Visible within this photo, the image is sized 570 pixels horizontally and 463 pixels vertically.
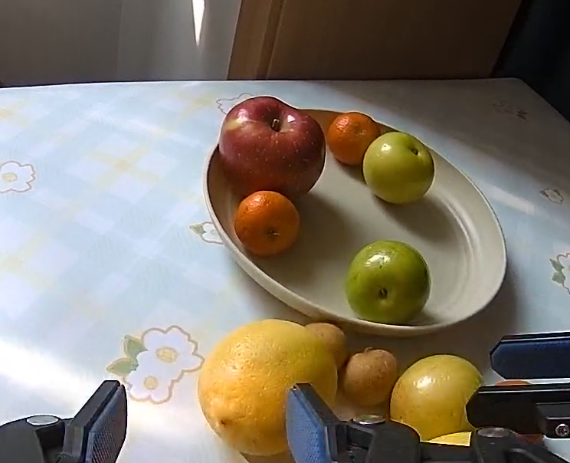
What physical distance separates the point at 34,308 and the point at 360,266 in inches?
6.55

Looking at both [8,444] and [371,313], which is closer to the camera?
[8,444]

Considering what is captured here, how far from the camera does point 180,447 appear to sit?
0.235 meters

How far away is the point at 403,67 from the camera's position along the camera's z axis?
1.933ft

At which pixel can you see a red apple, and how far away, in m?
(273,145), 0.317 m

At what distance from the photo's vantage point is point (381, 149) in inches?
14.50

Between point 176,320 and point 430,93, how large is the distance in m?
0.390

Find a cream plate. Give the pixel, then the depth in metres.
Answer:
(468, 231), 0.377 metres

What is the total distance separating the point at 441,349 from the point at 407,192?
109mm

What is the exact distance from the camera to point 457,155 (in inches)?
18.57

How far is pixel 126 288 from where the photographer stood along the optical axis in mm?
290

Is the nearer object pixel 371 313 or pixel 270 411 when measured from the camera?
pixel 270 411

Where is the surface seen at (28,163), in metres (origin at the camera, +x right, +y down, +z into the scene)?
(-0.165, -0.046, 0.343)

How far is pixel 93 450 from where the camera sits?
99mm

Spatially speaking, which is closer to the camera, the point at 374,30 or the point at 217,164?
the point at 217,164

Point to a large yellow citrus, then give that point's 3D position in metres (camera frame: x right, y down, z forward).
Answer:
[265,386], at (-0.007, 0.059, 0.212)

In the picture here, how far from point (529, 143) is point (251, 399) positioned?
0.439m

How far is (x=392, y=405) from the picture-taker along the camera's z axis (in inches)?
10.08

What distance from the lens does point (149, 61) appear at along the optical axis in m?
0.896

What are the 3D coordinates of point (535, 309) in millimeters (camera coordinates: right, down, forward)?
(170, 50, 356)
